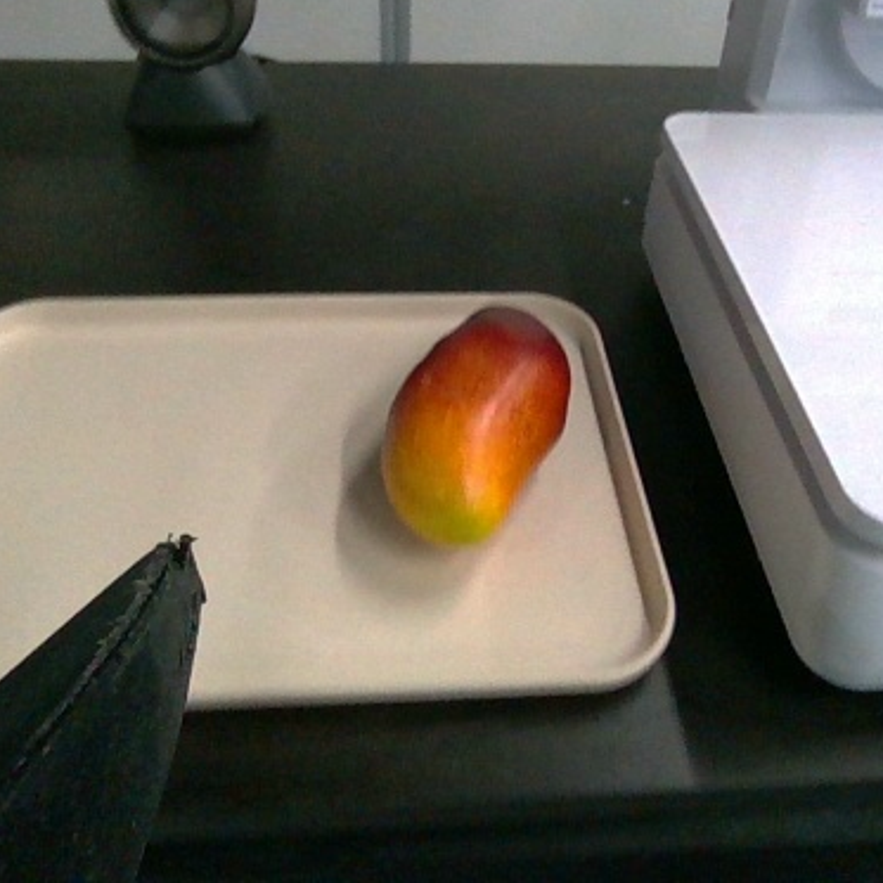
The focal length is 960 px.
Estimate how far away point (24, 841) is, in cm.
6.8
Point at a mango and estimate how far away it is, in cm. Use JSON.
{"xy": [479, 410], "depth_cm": 35.8}
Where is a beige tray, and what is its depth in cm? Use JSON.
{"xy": [84, 432], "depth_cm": 41.8}
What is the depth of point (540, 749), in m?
0.313
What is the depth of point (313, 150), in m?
0.641
